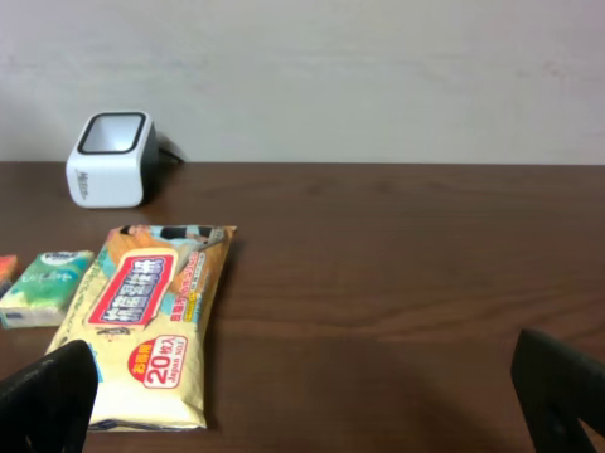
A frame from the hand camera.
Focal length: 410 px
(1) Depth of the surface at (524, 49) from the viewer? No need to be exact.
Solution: 0.53 m
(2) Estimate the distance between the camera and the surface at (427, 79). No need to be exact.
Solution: 0.55 m
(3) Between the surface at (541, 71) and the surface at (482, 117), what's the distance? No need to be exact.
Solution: 0.09 m
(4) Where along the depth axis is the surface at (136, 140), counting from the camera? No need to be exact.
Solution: 0.49 m
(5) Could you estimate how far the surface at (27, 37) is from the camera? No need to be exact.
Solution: 0.53 m
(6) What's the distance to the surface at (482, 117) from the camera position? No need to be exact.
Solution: 0.57 m
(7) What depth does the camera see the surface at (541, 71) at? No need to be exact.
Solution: 0.54 m
